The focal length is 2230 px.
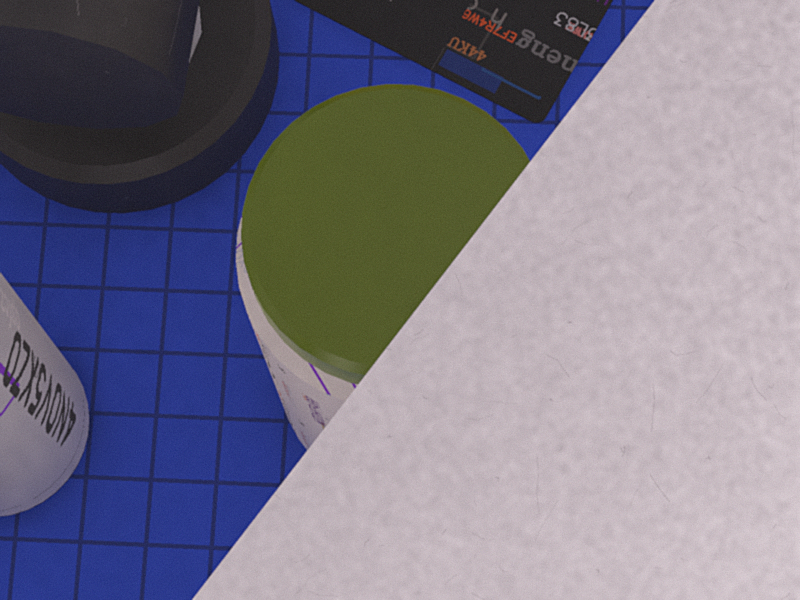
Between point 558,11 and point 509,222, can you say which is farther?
point 558,11

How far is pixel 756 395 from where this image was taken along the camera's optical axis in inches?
11.74

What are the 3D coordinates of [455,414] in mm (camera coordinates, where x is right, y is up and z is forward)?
(7, -15, 299)

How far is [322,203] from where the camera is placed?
1.638 feet

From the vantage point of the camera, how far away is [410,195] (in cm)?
49.9

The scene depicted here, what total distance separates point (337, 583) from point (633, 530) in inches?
1.56

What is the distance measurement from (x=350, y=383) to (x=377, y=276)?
0.089 ft

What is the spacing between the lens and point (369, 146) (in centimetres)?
50.2

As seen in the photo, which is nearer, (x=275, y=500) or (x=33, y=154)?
(x=275, y=500)

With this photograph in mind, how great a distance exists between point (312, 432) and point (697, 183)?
28.1 centimetres

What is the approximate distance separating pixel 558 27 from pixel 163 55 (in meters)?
0.15

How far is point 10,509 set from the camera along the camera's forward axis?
616 millimetres

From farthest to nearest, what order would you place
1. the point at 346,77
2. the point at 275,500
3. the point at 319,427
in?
the point at 346,77 > the point at 319,427 > the point at 275,500

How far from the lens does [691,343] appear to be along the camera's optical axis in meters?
0.30

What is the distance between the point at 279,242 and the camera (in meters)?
0.50

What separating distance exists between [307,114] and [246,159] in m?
0.15

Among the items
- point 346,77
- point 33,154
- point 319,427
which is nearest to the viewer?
point 319,427

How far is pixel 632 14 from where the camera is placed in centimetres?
66.0

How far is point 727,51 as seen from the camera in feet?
1.02

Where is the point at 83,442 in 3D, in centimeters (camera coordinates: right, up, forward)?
(-8.8, -4.0, 62.4)

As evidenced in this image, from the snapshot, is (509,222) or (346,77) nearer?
(509,222)

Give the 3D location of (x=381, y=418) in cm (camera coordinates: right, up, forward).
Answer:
(-0.2, -1.6, 29.9)

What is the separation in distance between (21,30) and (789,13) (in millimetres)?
265
